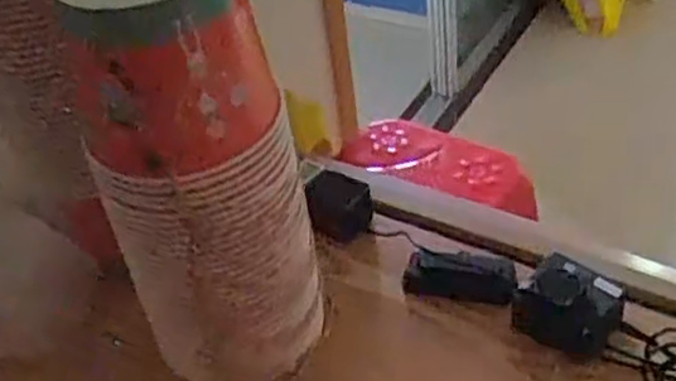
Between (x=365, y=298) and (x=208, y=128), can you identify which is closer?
(x=208, y=128)

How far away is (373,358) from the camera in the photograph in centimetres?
75.5

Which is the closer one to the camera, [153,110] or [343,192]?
[153,110]

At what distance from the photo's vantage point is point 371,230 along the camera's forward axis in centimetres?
85.7

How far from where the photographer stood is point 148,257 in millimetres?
658

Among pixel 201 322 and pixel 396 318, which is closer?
pixel 201 322

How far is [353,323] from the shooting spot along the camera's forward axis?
2.566ft

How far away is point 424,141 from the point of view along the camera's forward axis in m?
1.26

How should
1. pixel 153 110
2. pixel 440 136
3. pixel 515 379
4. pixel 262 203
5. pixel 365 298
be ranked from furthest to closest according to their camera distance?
pixel 440 136 > pixel 365 298 > pixel 515 379 > pixel 262 203 > pixel 153 110

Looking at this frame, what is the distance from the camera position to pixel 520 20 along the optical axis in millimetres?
2508

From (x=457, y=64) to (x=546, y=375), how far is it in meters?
1.64

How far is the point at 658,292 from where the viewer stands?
31.14 inches

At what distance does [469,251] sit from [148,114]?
388 mm

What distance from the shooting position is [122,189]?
2.018ft

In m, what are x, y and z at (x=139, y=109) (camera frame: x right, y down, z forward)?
(-0.139, -0.057, 0.565)

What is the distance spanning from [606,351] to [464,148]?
1.786ft

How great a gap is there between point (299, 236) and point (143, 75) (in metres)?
0.21

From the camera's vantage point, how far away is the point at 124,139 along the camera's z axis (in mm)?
582

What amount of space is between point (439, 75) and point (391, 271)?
1.57 m

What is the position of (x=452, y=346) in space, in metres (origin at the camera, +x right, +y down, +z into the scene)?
(0.104, 0.142, 0.750)

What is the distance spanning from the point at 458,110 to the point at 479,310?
67.40 inches

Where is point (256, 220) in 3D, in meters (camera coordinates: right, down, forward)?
(-0.064, 0.023, 0.640)

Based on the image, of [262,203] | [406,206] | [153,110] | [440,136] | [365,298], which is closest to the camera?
[153,110]
